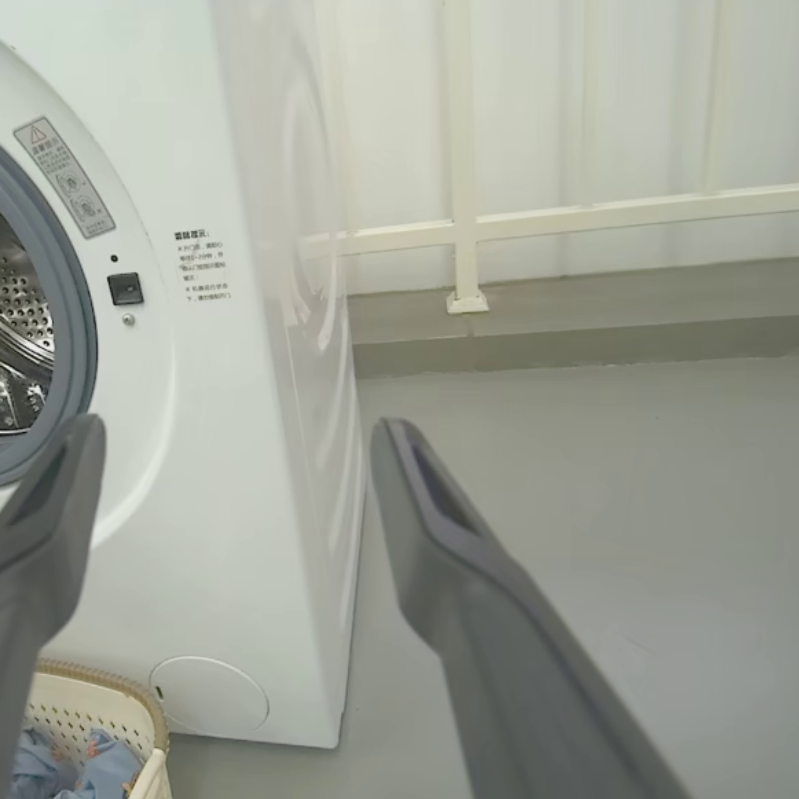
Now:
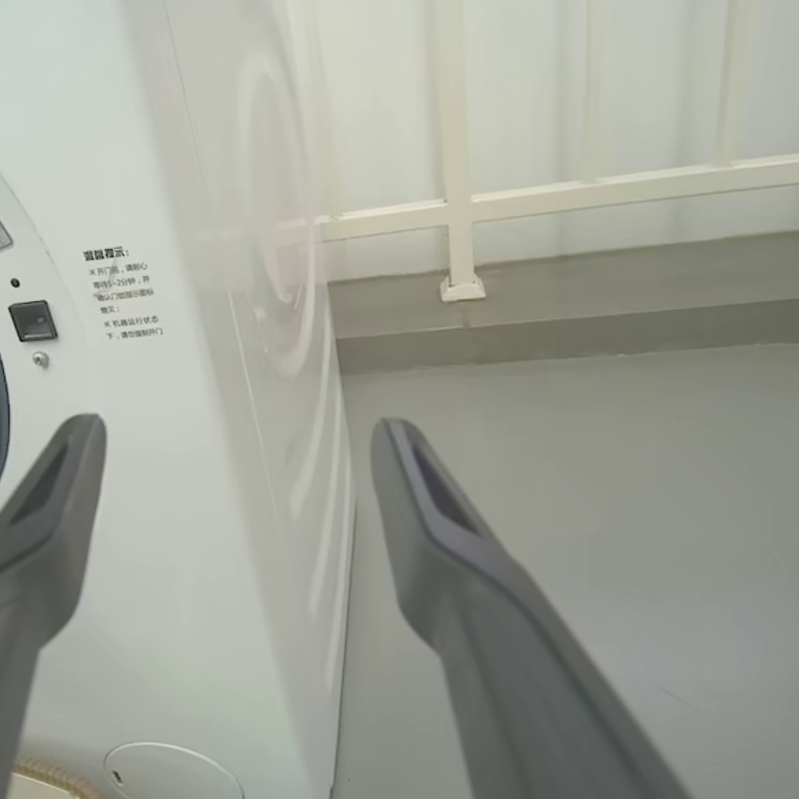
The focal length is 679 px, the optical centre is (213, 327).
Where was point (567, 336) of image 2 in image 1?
[564, 347]
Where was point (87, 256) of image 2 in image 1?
[177, 236]
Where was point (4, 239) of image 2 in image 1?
[109, 224]
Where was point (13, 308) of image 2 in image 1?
[110, 278]
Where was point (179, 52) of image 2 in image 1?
[250, 87]
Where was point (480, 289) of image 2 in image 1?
[483, 303]
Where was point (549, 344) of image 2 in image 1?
[547, 354]
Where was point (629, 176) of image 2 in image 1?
[623, 202]
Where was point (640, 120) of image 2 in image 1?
[633, 151]
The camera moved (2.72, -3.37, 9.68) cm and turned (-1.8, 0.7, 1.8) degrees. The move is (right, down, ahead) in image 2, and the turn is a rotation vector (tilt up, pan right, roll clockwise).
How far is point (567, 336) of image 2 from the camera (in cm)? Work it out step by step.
In image 1: (564, 347)
Lens distortion: small
Without the rotation = (564, 347) rotated by (1.8, -0.7, -1.8) degrees = (554, 315)
Shift in y = 315 - 336 = -21 px
Pixels from centre = 315 - 327 = -12 px
Depth = (focal length × move down - pixels from centre × move ahead) / shift = (679 × (-3.37) - (-12) × 9.68) / (-21) = (-2288.23 - (-116.16)) / (-21) = -2172.07 / (-21) = 103.4 cm
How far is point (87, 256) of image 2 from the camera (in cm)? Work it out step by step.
In image 1: (177, 236)
Lens distortion: small
Without the rotation = (177, 236) rotated by (1.8, -0.7, -1.8) degrees = (165, 215)
Shift in x = 165 - 87 = 78 px
Pixels from centre = 165 - 213 = -48 px
Depth = (focal length × move right - pixels from centre × move ahead) / shift = (679 × 2.72 - (-48) × 9.68) / 78 = (1846.88 - (-464.64)) / 78 = 2311.52 / 78 = 29.6 cm
